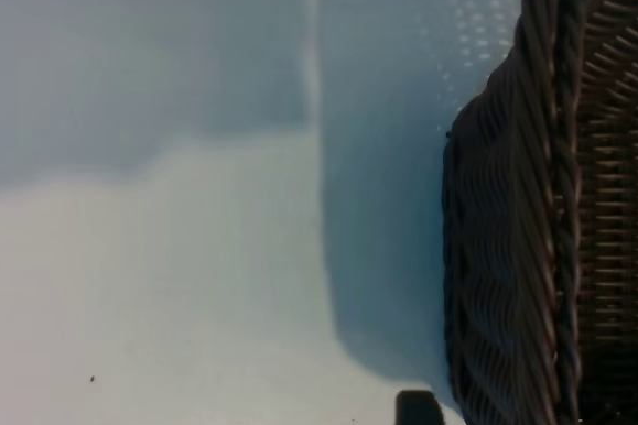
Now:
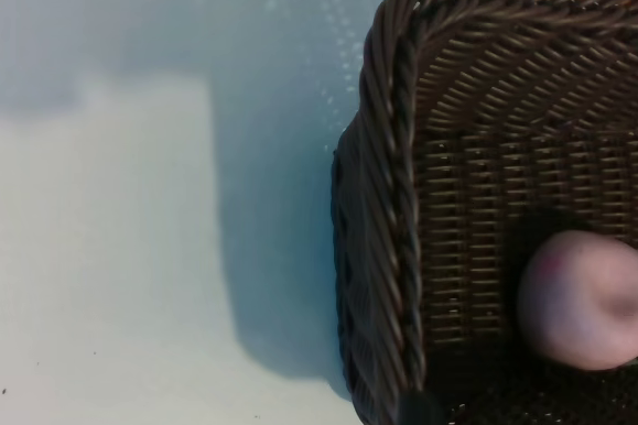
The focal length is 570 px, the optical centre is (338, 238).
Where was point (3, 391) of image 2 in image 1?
[91, 379]
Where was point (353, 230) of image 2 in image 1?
[475, 217]
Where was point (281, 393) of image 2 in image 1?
[380, 397]
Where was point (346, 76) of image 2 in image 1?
[464, 50]
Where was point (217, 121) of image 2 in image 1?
[327, 94]
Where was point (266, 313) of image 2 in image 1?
[368, 308]
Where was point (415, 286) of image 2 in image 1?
[573, 277]
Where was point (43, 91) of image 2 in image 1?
[151, 54]
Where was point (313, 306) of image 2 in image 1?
[418, 303]
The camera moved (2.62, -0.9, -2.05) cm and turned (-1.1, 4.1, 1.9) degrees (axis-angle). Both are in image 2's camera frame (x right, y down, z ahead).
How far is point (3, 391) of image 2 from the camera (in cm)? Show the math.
Match in image 1: (91, 379)
Lens distortion: small
Corrected for the turn = (91, 379) rotated by (1.1, -4.1, -1.9) degrees = (47, 381)
Parallax in x = 47 - 3 = 44 px
Pixels from centre = 47 - 338 = -291 px
Depth = (focal length * move right - pixels from centre * move ahead) / parallax = (570 * 2.62 - (-291) * (-2.05)) / 44 = (1493.4 - 596.55) / 44 = 896.85 / 44 = 20.4 cm
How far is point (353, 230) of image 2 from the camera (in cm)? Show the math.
Match in image 1: (475, 217)
Lens distortion: small
Corrected for the turn = (475, 217) rotated by (1.1, -4.1, -1.9) degrees = (432, 203)
Parallax in x = 432 - 353 = 79 px
Pixels from centre = 432 - 338 = 94 px
Depth = (focal length * move right - pixels from centre * move ahead) / parallax = (570 * 2.62 - 94 * (-2.05)) / 79 = (1493.4 - (-192.7)) / 79 = 1686.1 / 79 = 21.3 cm
